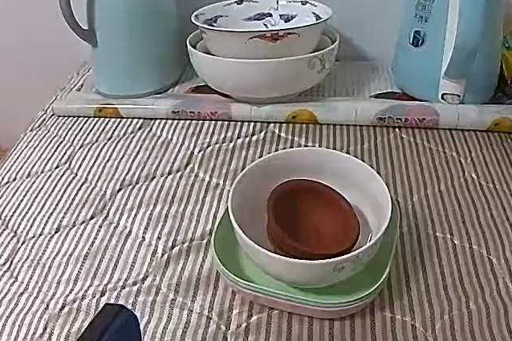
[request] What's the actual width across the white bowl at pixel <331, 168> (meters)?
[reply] ~0.122 m
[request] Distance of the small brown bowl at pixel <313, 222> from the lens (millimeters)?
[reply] ~376 mm
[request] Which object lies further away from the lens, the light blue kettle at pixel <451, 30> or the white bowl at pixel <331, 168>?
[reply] the light blue kettle
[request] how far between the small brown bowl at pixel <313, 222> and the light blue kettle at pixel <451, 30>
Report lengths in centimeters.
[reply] ~31.8 cm
